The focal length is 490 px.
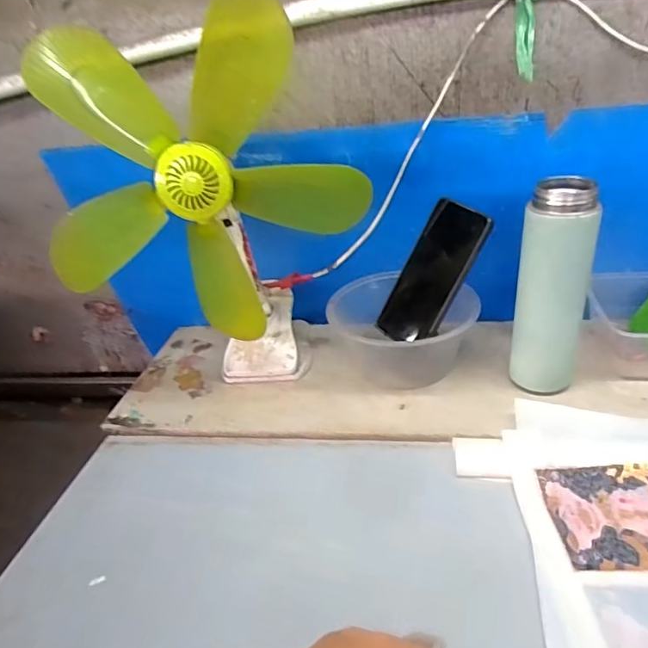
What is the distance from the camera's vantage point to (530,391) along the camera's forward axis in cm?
52.0

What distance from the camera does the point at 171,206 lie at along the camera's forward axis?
18.04 inches

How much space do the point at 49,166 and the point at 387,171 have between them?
0.406 m

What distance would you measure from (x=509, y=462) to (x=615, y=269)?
29.0 cm

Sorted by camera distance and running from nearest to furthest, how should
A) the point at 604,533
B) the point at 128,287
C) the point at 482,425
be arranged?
the point at 604,533 < the point at 482,425 < the point at 128,287

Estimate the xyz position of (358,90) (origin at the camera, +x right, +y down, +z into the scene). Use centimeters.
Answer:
(3.7, -24.5, 52.7)

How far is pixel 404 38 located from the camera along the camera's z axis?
0.495 m

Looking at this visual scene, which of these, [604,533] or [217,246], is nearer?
[604,533]

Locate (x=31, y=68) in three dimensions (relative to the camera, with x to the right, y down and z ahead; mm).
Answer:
(-237, -207, 414)

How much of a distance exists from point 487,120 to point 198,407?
44.1 centimetres

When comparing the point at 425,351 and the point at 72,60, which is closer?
the point at 72,60

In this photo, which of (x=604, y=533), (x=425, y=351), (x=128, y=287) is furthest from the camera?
(x=128, y=287)

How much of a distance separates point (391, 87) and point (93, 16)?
12.54 inches

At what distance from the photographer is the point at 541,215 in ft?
1.459

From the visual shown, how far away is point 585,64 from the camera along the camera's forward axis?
19.05 inches

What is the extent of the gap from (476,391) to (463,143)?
26.7 centimetres

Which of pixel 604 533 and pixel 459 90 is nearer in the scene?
pixel 604 533

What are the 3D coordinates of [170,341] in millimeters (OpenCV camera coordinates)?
(-214, 25, 696)

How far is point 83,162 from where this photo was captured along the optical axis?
0.612m

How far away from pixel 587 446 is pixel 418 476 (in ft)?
0.511

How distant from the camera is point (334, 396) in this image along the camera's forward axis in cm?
55.0

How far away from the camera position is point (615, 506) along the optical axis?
0.396 metres

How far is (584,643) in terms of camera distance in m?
0.312
